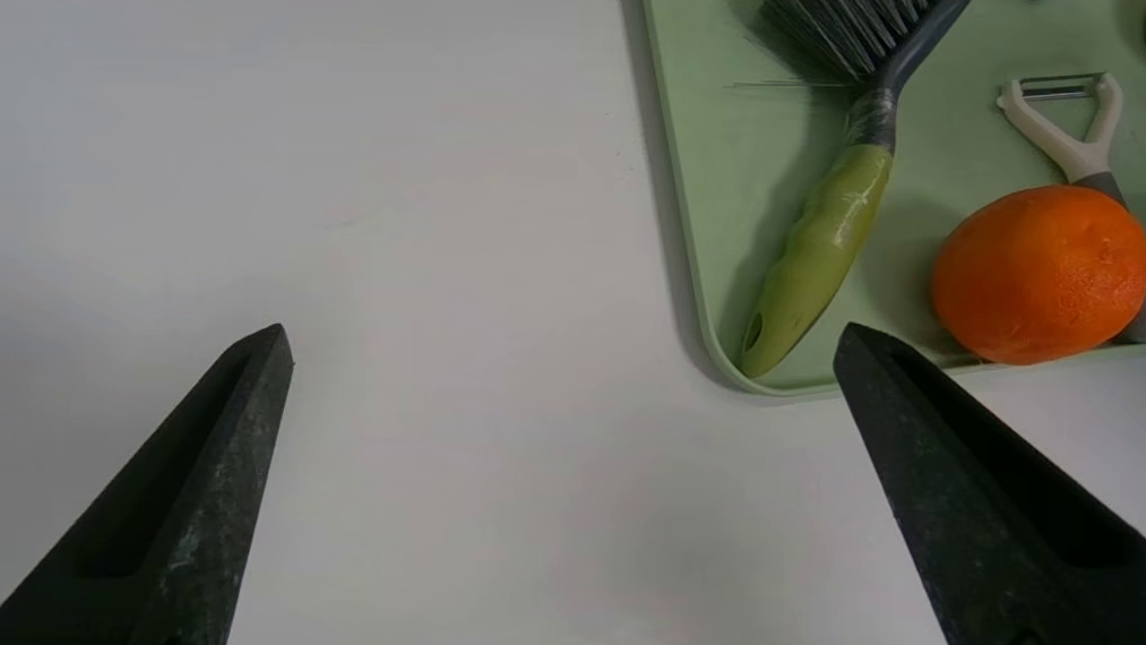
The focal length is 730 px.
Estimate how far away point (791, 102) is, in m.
0.35
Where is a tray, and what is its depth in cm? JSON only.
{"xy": [755, 137], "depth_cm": 34.3}
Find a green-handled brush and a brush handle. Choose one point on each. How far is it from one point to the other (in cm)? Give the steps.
Green-handled brush: at (864, 15), depth ≈ 32.4 cm
Brush handle: at (839, 211), depth ≈ 31.2 cm
Offset across the image ≈ 9.2 cm
Depth offset = 32.4 - 31.2 = 1.2 cm
Total distance = √(offset across the image² + depth offset²) = √(9.2² + 1.2²) = 9.3 cm
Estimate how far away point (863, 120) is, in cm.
32.8
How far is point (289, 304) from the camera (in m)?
0.30
